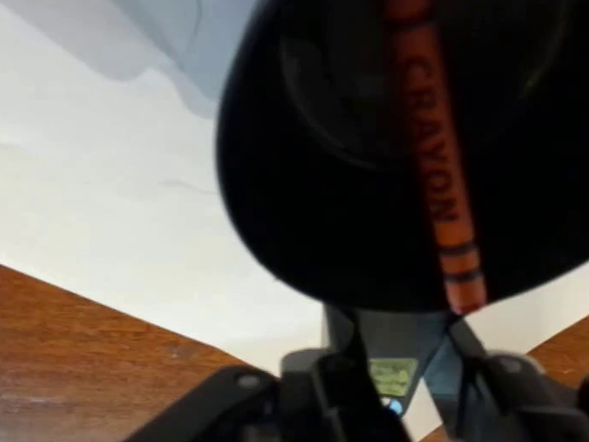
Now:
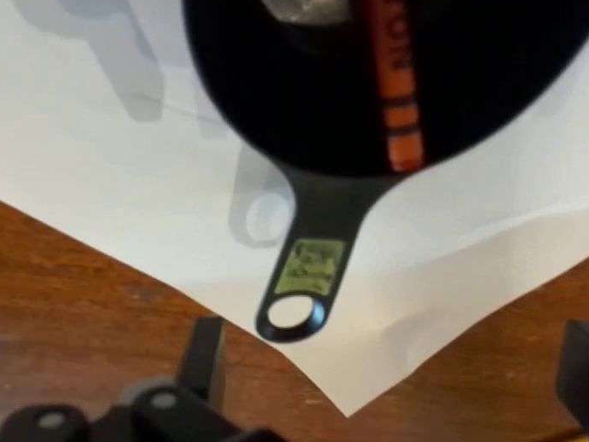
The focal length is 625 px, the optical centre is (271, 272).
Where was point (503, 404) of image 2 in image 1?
hidden
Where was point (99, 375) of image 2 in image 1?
hidden
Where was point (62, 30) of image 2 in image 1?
[97, 128]
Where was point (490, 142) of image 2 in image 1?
hidden
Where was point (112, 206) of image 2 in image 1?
[149, 277]
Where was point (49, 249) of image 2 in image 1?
[91, 318]
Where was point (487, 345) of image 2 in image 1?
hidden
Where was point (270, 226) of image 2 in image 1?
hidden
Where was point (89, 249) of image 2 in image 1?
[128, 316]
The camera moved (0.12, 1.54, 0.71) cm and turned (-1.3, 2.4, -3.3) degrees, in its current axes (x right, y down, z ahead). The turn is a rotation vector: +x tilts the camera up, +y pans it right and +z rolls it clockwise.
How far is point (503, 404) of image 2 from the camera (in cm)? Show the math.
Match in image 1: hidden, so can't triangulate
Depth by eye ≈ 33.9 cm
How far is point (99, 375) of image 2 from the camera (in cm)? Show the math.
Match in image 1: hidden, so can't triangulate
Depth by eye ≈ 28.1 cm
